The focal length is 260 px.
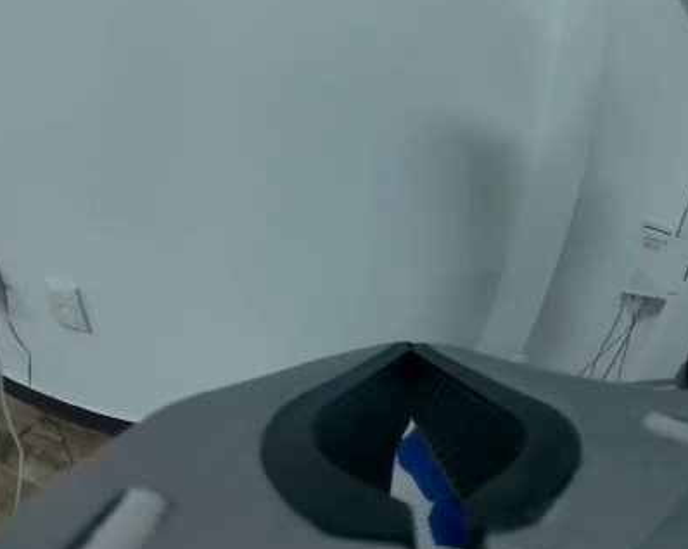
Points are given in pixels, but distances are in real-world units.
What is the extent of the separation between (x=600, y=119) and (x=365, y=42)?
1.445 ft

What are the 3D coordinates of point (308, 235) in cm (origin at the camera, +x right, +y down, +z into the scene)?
(-5.3, -5.6, 38.8)

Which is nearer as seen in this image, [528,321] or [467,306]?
[528,321]

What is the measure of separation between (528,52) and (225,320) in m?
0.699

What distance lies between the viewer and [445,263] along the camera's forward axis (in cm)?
44.3

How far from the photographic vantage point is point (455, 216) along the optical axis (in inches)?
15.87

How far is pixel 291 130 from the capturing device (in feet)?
1.040

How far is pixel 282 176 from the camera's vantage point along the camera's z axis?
34.5cm

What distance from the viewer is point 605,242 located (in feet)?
1.249

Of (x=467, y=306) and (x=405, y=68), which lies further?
(x=467, y=306)

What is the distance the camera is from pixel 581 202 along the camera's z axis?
1.141 ft

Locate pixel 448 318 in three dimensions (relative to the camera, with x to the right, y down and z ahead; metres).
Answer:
(0.205, 0.095, 0.502)

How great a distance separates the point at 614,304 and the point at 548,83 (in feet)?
1.890

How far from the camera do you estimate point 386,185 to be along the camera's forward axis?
36.5 cm

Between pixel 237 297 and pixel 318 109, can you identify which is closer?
pixel 318 109

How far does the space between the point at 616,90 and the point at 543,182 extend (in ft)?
0.814

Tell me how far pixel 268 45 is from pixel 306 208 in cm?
22.8

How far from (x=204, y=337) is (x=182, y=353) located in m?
0.060

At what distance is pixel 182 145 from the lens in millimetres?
310

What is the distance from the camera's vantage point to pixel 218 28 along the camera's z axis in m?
0.242

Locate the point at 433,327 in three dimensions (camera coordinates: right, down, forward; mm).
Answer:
(172, 110, 505)
